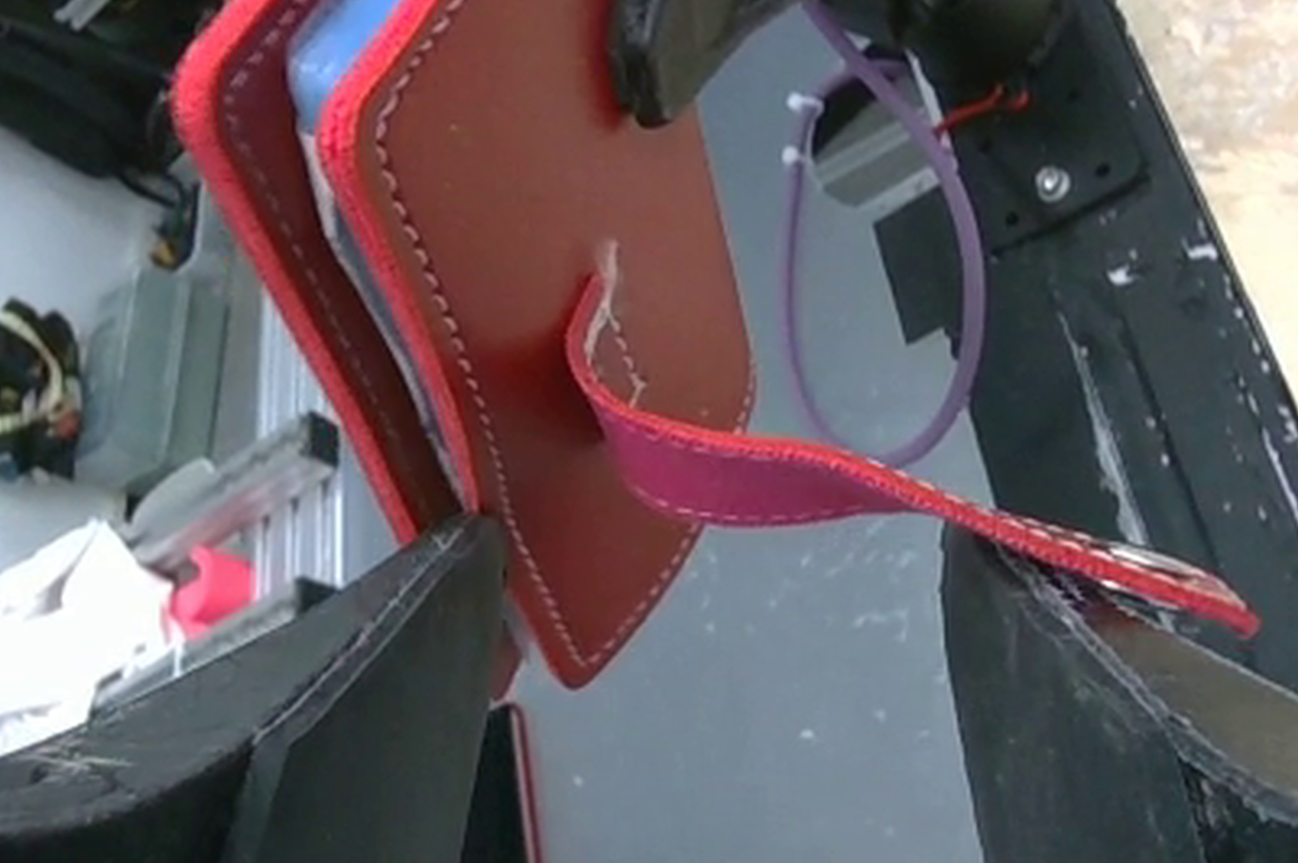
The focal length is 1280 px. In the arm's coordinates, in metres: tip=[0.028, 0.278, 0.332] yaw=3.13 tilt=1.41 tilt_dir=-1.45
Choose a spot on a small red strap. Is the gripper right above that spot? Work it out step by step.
Small red strap: pixel (702, 475)
Going straight down, the gripper lands at: (711, 533)
Error right in the picture ≈ 0.010 m
Error up in the picture ≈ -0.001 m
Picture right, in the arm's axes = (cos(yaw), sin(yaw)) = (cos(3.13), sin(3.13)) = (-1.000, 0.012)
Picture up, in the arm's axes = (-sin(yaw), cos(yaw)) = (-0.012, -1.000)
Move = error right × picture right + error up × picture up = 0.010 × (-1.000, 0.012) + (-0.001) × (-0.012, -1.000) = (-0.010, 0.001) m
Goal = tip + move = (0.028, 0.278) + (-0.010, 0.001) = (0.018, 0.279) m
Length of the move = √((-0.010)² + 0.001²) = 0.010 m
Lined up (within 0.02 m)? 0.010 < 0.02, so yes
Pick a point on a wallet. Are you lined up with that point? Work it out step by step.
Wallet: pixel (514, 313)
Going straight down, the gripper lands at: (711, 533)
Error right in the picture ≈ 0.005 m, ignoring height (the point only appears left of the landing spot because of the viewpoint)
Error up in the picture ≈ 0.011 m
Picture right, in the arm's axes = (cos(yaw), sin(yaw)) = (cos(3.13), sin(3.13)) = (-1.000, 0.012)
Picture up, in the arm's axes = (-sin(yaw), cos(yaw)) = (-0.012, -1.000)
Move = error right × picture right + error up × picture up = 0.005 × (-1.000, 0.012) + 0.011 × (-0.012, -1.000) = (-0.005, -0.011) m
Goal = tip + move = (0.028, 0.278) + (-0.005, -0.011) = (0.023, 0.267) m
Length of the move = √((-0.005)² + (-0.011)²) = 0.012 m
Lined up (within 0.02 m)? 0.012 < 0.02, so yes
